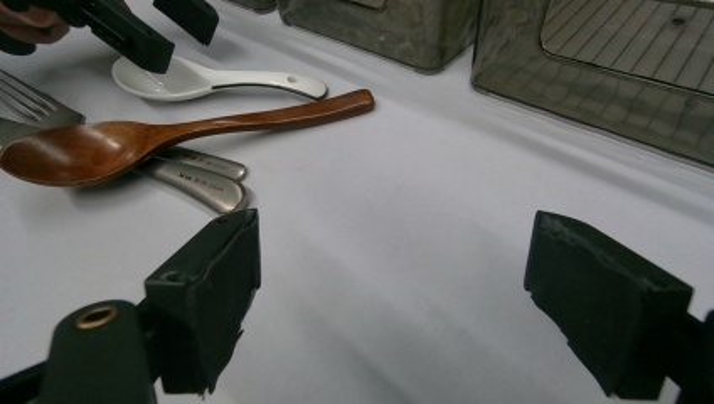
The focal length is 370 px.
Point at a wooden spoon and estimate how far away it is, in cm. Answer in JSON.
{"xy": [69, 155], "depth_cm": 17.8}
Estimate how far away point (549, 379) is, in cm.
11.2
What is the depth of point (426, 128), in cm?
19.0
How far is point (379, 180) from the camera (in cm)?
17.2
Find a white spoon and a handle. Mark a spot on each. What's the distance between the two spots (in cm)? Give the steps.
White spoon: pixel (189, 79), depth ≈ 23.2 cm
Handle: pixel (219, 192), depth ≈ 17.3 cm
Gap in the image plane ≈ 8.5 cm
Depth gap = 23.2 − 17.3 = 5.9 cm
Distance = √(gap in the image plane² + depth gap²) = √(8.5² + 5.9²) = 10.3 cm
